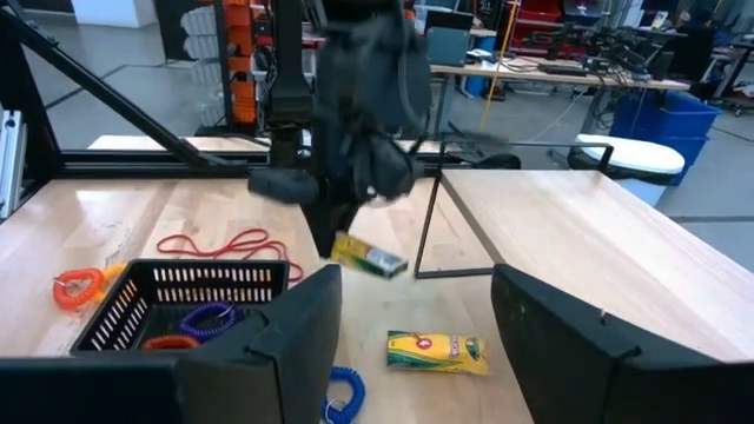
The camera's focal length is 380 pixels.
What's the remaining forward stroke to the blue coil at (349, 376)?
17.4 cm
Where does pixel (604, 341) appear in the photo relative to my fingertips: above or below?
below
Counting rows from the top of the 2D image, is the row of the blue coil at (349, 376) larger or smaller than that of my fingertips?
larger
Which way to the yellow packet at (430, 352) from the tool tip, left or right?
right
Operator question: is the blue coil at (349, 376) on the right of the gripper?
nope
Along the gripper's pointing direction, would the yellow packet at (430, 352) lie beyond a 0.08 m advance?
yep
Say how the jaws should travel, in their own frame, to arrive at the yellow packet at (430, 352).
3.7 cm right / 18.9 cm down / 18.9 cm forward
